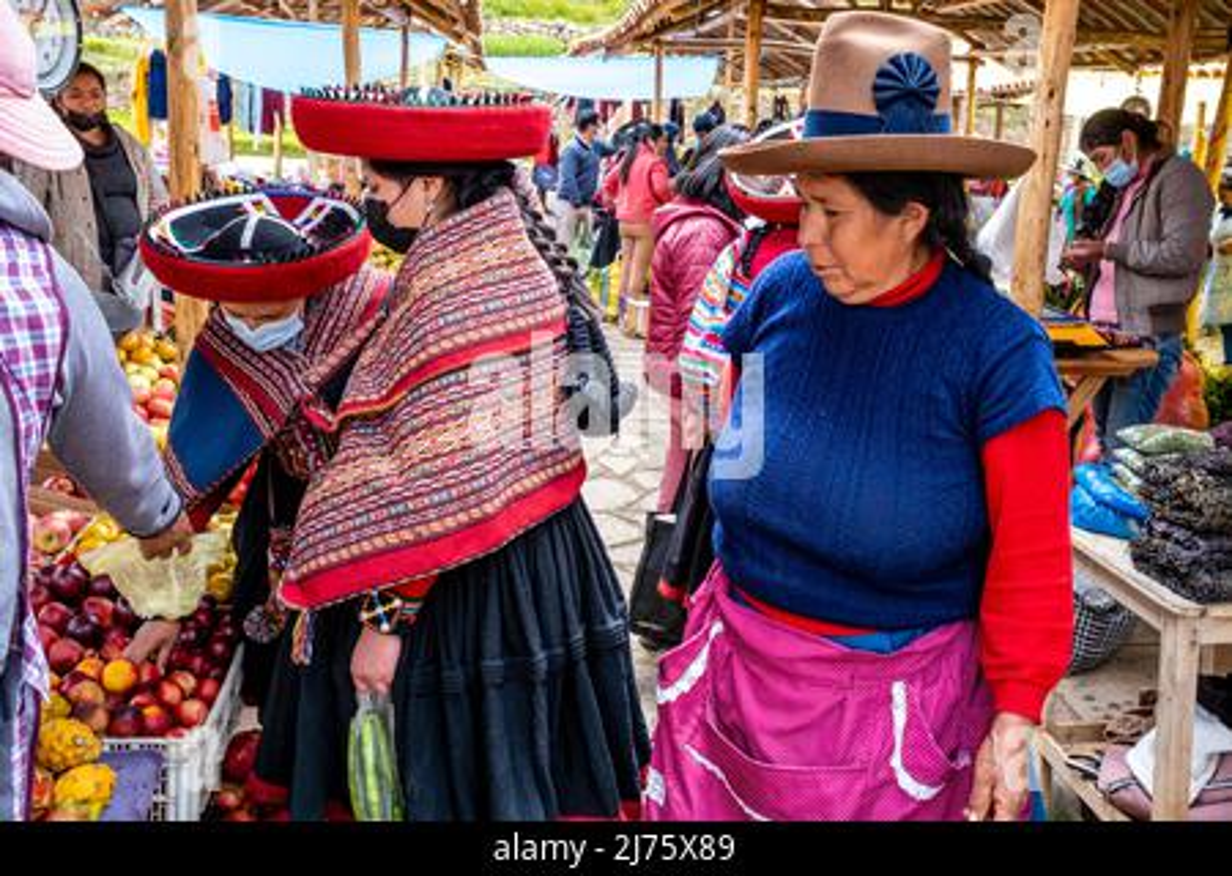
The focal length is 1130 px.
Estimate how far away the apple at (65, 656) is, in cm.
256.4
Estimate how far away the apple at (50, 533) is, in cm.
320.5
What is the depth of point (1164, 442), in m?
3.016
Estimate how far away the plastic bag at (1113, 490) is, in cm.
299.4
